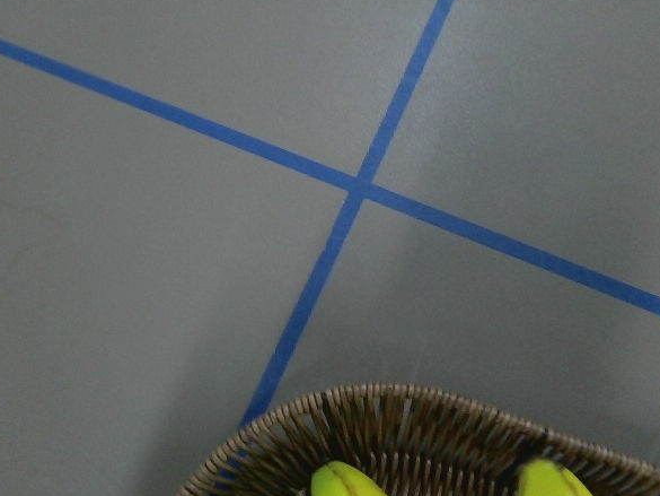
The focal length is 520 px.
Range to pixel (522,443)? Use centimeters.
20.7 cm
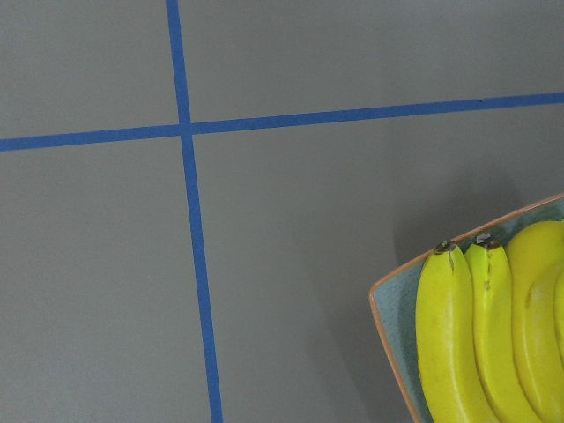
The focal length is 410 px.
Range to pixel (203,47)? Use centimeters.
35.4 cm
